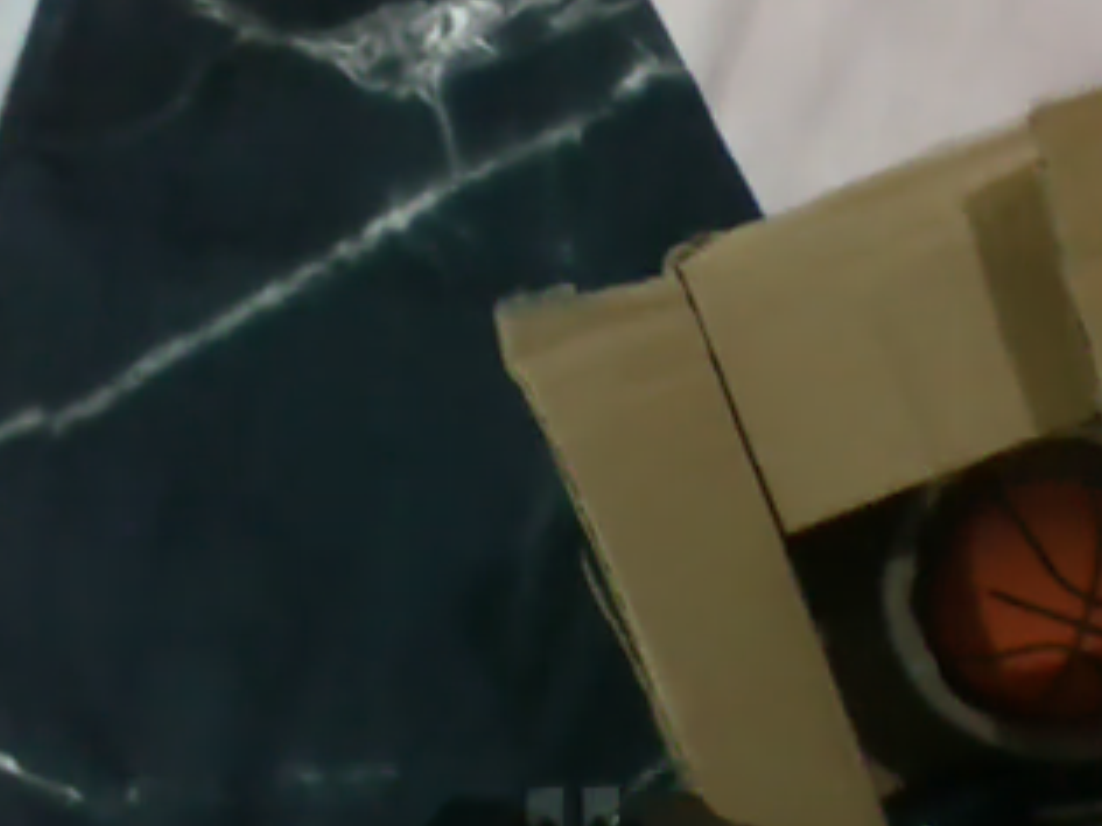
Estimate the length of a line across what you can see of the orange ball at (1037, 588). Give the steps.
True size ≈ 6.0 cm
Edges: (999, 484), (1086, 720)
Size in pixels = √((1086 - 999)² + (720 - 484)²) = 252 px
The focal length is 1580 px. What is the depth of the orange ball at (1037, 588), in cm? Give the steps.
Distance from the camera = focal length · true size / size in pixels = 1580 · 6.0 / 252 = 37.6 cm
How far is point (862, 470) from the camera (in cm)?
29.8
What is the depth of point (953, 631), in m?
0.383
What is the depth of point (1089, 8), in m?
0.437
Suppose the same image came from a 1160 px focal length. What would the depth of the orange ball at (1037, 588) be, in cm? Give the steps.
Distance from the camera = focal length · true size / size in pixels = 1160 · 6.0 / 252 = 27.6 cm
